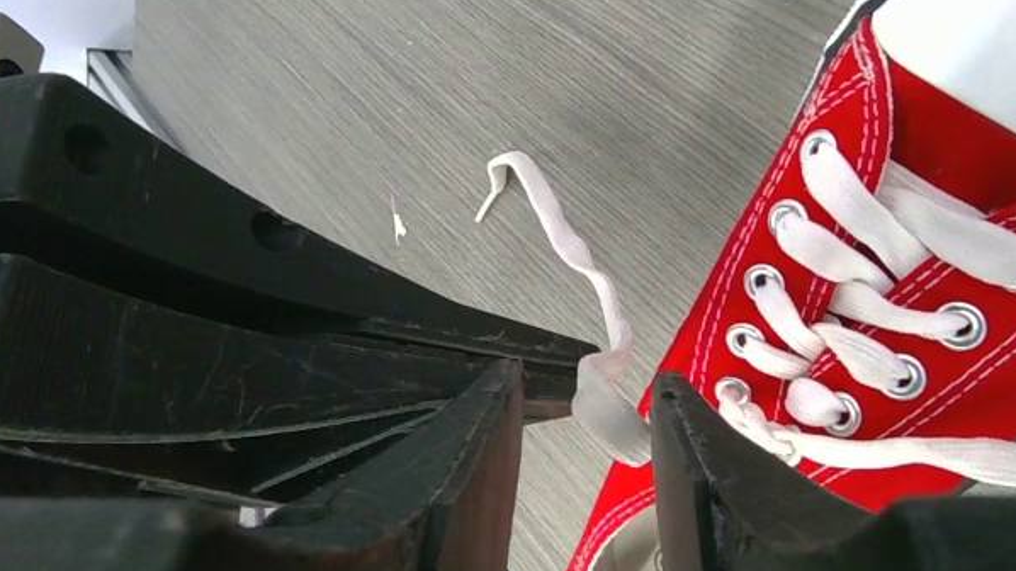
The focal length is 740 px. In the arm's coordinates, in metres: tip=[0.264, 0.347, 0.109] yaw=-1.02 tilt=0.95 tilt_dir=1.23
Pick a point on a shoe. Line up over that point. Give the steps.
Shoe: pixel (1011, 192)
Spot straight below the gripper: (704, 334)
Error right in the image ≈ 0.064 m
Error up in the image ≈ 0.037 m
Image right, in the arm's axes = (cos(yaw), sin(yaw)) = (cos(-1.02), sin(-1.02)) = (0.523, -0.852)
Image up, in the arm's axes = (-sin(yaw), cos(yaw)) = (0.852, 0.523)
Move = error right × image right + error up × image up = 0.064 × (0.523, -0.852) + 0.037 × (0.852, 0.523) = (0.065, -0.035) m
New position = tip + move = (0.264, 0.347) + (0.065, -0.035) = (0.329, 0.312) m
Distance to move = √(0.065² + (-0.035)²) = 0.074 m
Lined up before the move (within 0.02 m)? 0.074 ≥ 0.02, so no
